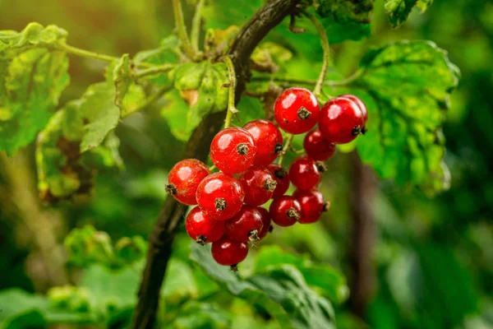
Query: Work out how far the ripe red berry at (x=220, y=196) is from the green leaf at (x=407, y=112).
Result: The distance is about 2.8 inches.
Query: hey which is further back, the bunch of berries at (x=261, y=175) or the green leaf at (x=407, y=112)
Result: That's the green leaf.
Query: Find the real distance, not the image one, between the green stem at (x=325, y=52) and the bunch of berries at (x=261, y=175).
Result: About 1.3 inches apart.
